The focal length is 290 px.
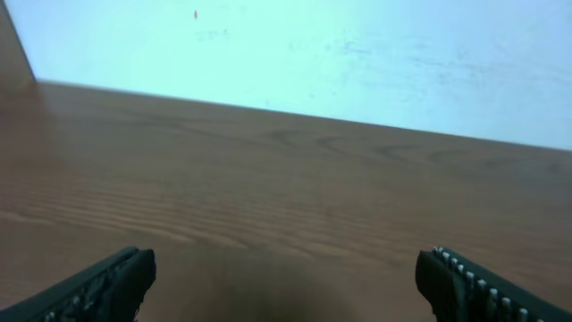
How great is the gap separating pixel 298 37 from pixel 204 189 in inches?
12.70

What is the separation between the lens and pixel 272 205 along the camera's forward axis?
0.39 m

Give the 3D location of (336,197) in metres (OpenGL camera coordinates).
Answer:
(0.069, -0.051, -0.416)

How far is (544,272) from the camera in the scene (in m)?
0.35

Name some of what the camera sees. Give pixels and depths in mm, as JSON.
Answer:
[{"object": "pale wall", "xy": [312, 54], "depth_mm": 543}]

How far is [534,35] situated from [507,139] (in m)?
0.21

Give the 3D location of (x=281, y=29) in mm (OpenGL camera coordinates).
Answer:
(-11, 238, -521)

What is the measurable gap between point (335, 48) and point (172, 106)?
0.34 meters

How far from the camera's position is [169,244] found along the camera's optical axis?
0.32 metres

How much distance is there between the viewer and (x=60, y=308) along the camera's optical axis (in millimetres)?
59

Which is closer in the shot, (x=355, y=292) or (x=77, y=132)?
(x=355, y=292)

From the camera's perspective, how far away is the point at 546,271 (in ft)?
1.14

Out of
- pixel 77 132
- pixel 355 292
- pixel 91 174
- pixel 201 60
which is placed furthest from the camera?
pixel 201 60

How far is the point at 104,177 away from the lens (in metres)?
0.39

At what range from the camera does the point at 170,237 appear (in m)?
0.33

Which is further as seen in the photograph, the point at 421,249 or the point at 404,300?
the point at 421,249

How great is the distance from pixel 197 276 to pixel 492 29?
0.60 metres

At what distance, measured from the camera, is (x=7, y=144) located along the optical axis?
427mm
